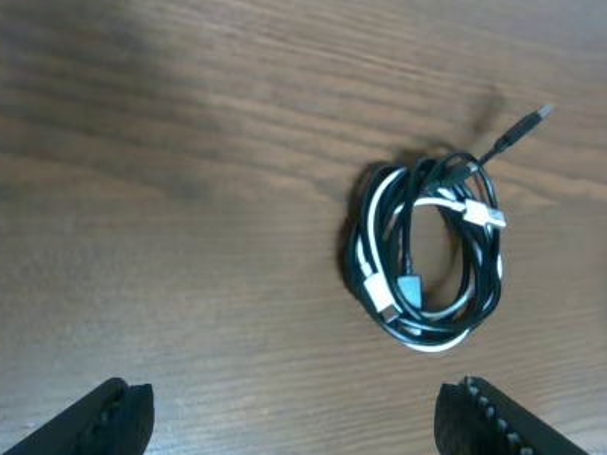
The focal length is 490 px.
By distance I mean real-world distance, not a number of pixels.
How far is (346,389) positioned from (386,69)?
0.624 feet

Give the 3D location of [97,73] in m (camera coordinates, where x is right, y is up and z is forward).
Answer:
(-0.094, 0.070, 0.223)

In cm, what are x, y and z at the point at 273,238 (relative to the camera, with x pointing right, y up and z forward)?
(-1.5, -0.6, 25.2)

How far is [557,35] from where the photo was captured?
0.395 metres

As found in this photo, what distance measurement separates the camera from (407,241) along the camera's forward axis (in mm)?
270

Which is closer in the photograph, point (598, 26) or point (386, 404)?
point (386, 404)

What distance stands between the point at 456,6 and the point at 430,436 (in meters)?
0.281

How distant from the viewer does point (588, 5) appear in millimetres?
424

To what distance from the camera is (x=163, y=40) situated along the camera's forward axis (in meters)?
0.240

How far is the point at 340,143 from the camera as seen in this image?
0.280 meters

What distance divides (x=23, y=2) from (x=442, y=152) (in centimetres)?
24.0

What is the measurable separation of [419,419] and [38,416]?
194mm

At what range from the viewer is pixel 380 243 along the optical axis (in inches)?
10.25

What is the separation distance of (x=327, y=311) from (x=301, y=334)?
0.063 ft

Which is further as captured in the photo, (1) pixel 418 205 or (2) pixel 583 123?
(2) pixel 583 123

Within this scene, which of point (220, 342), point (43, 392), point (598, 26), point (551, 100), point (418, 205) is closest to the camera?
point (43, 392)

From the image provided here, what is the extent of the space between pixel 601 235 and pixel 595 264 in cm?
2.6

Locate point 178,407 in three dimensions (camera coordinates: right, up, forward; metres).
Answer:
(-0.056, -0.080, 0.218)

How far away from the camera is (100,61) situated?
0.738ft

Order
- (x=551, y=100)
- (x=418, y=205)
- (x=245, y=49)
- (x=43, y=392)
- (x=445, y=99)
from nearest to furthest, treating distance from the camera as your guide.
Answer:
(x=43, y=392)
(x=245, y=49)
(x=418, y=205)
(x=445, y=99)
(x=551, y=100)

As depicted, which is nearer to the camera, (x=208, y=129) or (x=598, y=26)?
(x=208, y=129)

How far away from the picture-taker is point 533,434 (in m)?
0.071

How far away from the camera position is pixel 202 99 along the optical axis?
9.66 inches
